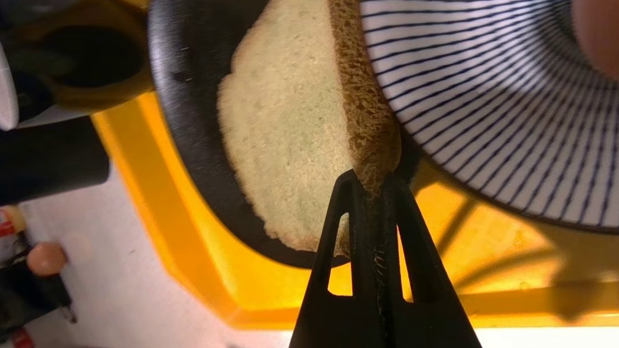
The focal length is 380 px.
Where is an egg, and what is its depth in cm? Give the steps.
Pixel: (45, 259)
Endpoints: (26, 259), (65, 259)
Apparent size = 65 - 26 = 39 px
Real size ≈ 6.7 cm
Depth = focal length * real size / apparent size = 380 * 6.7 / 39 = 65.3 cm
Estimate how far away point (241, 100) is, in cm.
20.4
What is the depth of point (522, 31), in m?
0.117
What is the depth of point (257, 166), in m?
0.213
